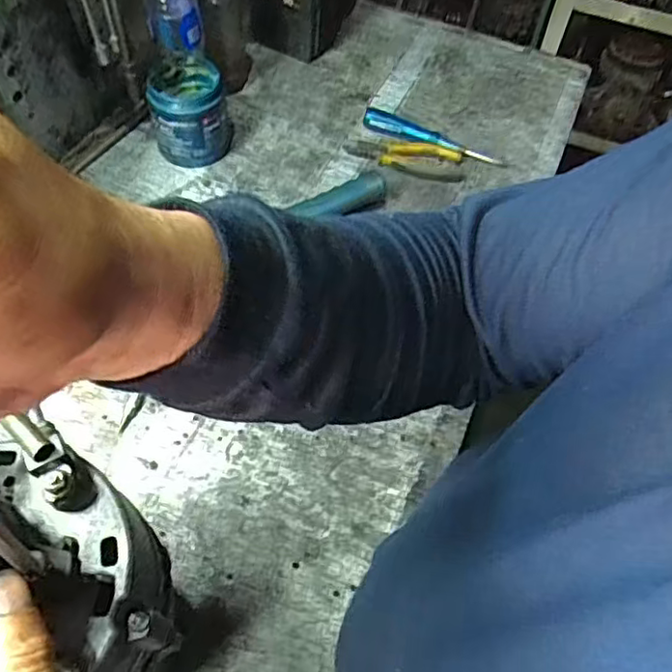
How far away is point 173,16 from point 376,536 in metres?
0.607

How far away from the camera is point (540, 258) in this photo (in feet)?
0.909

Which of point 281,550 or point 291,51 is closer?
point 281,550

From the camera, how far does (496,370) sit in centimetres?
32.7

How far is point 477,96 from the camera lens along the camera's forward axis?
892 millimetres

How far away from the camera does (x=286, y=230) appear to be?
0.218 metres

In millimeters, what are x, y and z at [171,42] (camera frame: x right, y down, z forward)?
(-195, -350, 725)

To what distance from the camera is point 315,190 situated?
763 mm

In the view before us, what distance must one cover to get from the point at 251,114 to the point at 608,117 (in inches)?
40.22

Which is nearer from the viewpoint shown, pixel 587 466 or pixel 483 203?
pixel 587 466

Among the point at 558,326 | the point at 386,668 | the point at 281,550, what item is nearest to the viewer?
the point at 558,326

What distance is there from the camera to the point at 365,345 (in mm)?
257

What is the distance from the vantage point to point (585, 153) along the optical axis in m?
1.456

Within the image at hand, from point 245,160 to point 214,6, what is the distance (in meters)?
0.189

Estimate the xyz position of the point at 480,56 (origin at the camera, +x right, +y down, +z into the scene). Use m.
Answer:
(0.223, -0.431, 0.935)

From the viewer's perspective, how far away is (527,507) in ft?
0.883

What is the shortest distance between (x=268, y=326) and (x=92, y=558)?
15.9 centimetres

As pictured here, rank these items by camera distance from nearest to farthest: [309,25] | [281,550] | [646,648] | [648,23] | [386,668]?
1. [646,648]
2. [386,668]
3. [281,550]
4. [309,25]
5. [648,23]

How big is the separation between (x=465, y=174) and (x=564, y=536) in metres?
0.635

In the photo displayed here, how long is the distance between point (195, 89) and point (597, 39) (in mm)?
1044

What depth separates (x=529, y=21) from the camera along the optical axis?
156.6cm

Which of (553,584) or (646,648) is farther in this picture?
(553,584)

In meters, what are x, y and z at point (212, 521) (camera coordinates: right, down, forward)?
(-0.107, 0.162, 0.552)
